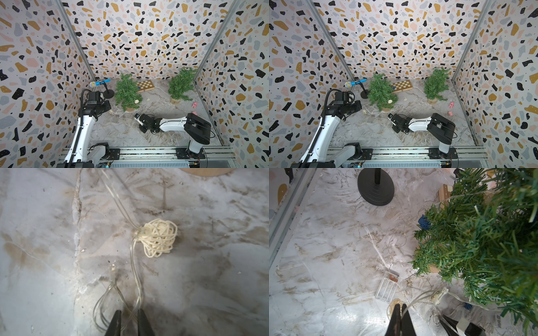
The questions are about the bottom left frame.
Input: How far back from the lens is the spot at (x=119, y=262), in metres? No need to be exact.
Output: About 0.11 m
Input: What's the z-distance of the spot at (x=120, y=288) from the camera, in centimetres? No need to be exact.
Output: About 11 cm
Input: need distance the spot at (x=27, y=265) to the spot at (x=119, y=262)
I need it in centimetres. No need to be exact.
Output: About 9 cm
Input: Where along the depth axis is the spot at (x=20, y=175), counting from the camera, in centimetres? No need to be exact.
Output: About 12 cm
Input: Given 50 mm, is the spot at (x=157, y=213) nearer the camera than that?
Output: No
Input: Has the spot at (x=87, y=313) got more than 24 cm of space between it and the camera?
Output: No
